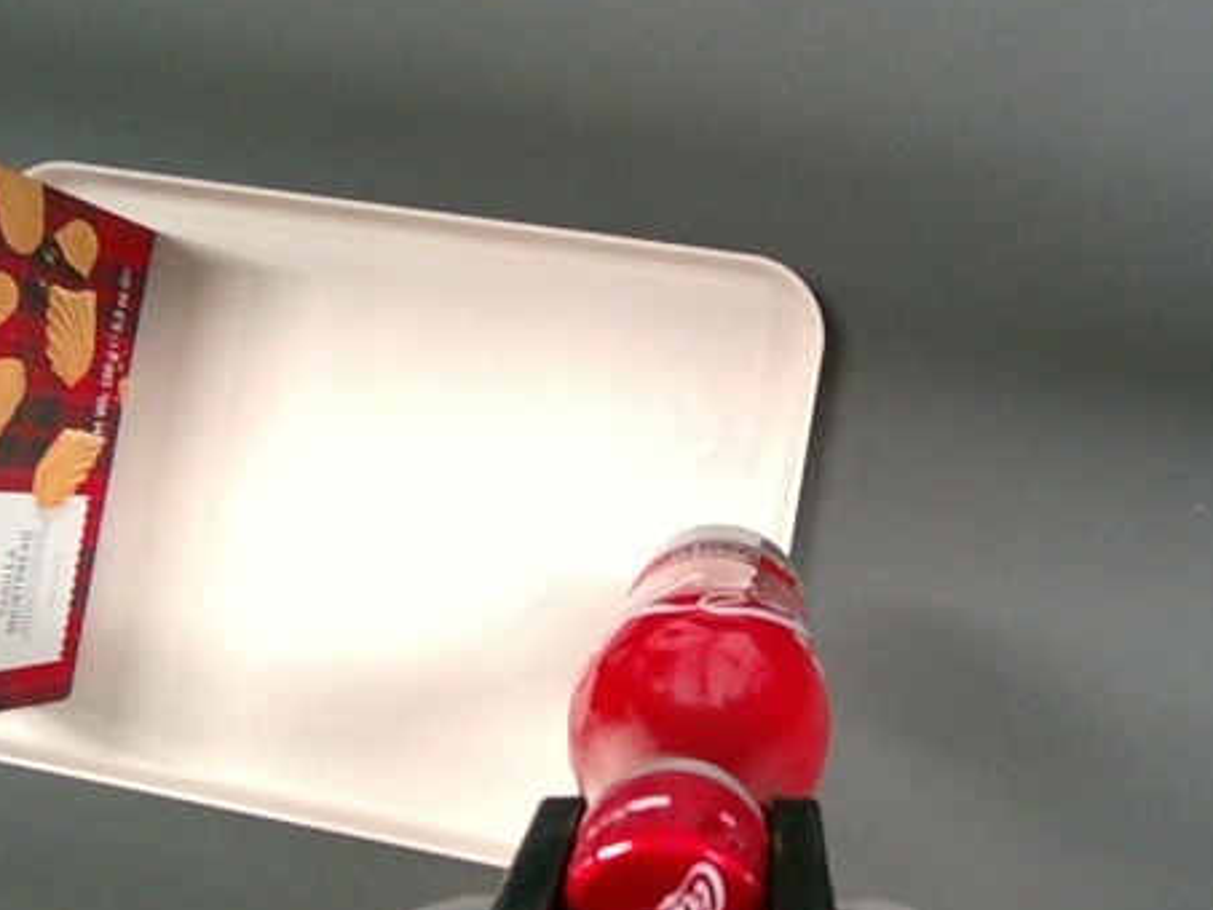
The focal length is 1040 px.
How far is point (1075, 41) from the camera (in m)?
0.427
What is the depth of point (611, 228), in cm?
44.1
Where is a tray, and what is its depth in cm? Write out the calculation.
Location: (416, 434)
Edges: (328, 828), (437, 214)
Size in pixels = √((437 - 328)² + (828 - 214)²) = 624 px
Real size ≈ 27.0 cm
Distance = focal length × real size / size in pixels = 1040 × 27.0 / 624 = 45.0 cm
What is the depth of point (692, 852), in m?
0.127
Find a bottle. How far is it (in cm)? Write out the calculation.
Location: (702, 707)
Edges: (574, 770), (817, 779)
Size in pixels = √((817 - 574)² + (779 - 770)²) = 243 px
Real size ≈ 4.3 cm
Distance = focal length × real size / size in pixels = 1040 × 4.3 / 243 = 18.4 cm
